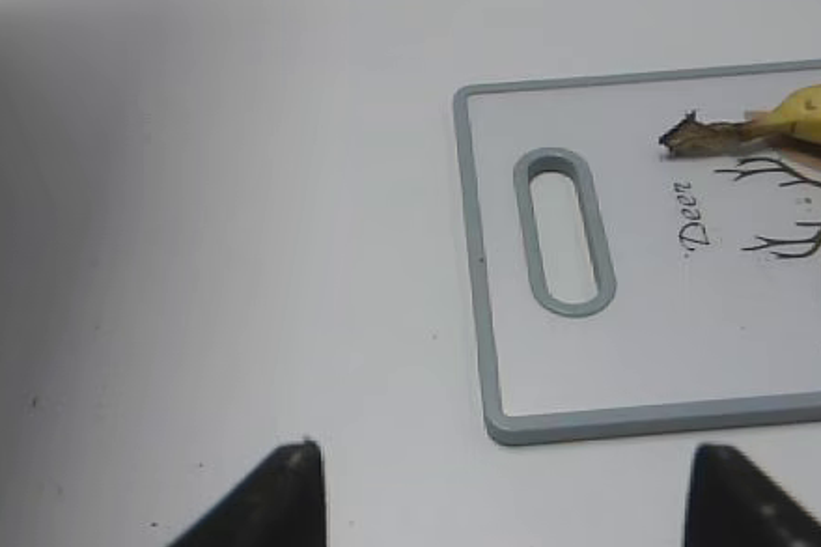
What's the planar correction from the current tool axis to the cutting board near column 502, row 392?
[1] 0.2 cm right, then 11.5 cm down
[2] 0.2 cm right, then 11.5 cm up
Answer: 1
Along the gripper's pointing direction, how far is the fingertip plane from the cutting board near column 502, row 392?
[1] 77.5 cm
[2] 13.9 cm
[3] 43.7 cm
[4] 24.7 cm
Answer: 4
